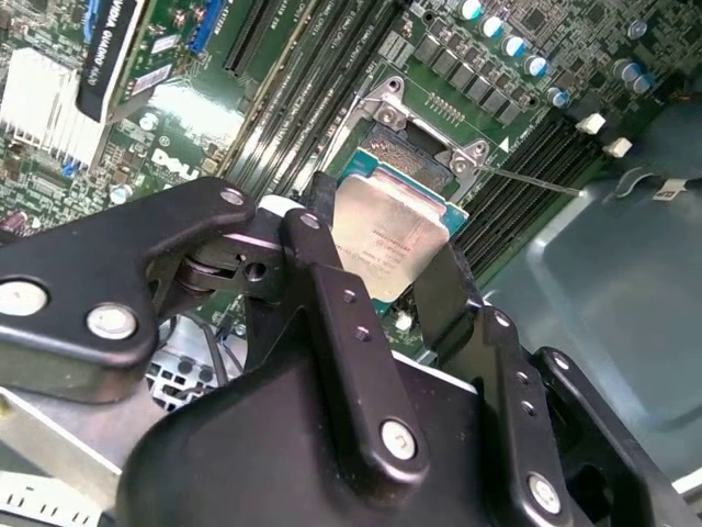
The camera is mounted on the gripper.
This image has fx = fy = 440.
From the camera, how far is the cpu at x=389, y=236? No need to be exact. Write numbers in words.

one hundred forty-seven millimetres

From the camera, how far is the surface at x=364, y=385? No need to be exact. Write numbers in words.

sixty-seven millimetres

From the camera, how far is the surface at x=505, y=40? No need to be exact. Write numbers in words.

one hundred ninety-six millimetres

From the camera, how far is the surface at x=184, y=124? No need to be exact. Write numbers in words.

two hundred nineteen millimetres

